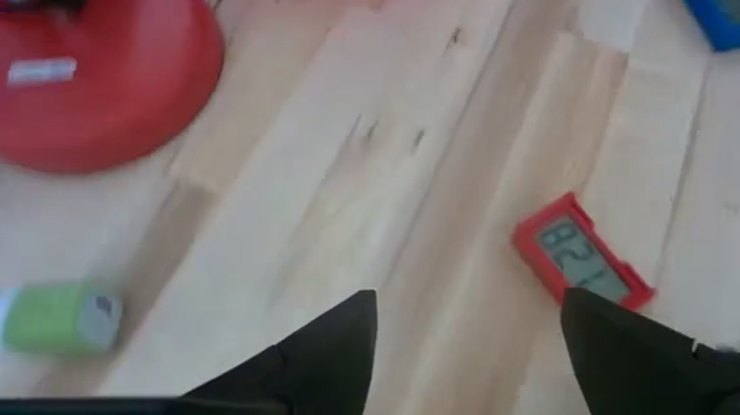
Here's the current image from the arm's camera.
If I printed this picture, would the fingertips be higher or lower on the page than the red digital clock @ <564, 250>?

lower

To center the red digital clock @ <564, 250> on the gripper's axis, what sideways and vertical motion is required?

0.052 m to the right / 0.026 m down

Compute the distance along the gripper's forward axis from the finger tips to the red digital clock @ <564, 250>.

0.101 m

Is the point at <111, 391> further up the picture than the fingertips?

no

